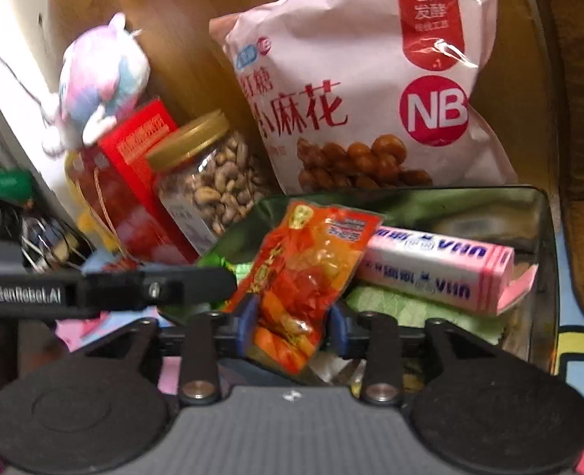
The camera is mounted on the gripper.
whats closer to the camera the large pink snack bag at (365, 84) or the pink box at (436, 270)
The nearer one is the pink box.
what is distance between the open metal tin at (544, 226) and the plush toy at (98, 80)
Approximately 42.2 cm.
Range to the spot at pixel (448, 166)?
About 16.6 cm.
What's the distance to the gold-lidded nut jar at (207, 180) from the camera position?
It's 26.8 cm away.
